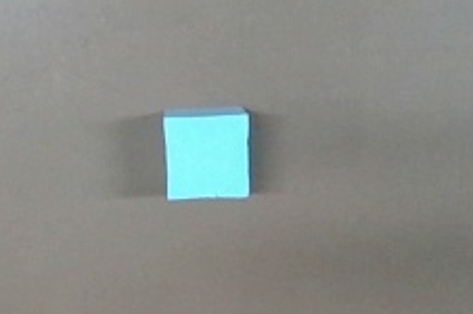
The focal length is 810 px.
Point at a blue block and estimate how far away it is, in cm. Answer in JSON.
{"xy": [204, 141], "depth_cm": 58.6}
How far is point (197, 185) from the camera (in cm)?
59.3
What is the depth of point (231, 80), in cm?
62.9
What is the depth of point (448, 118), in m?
0.629
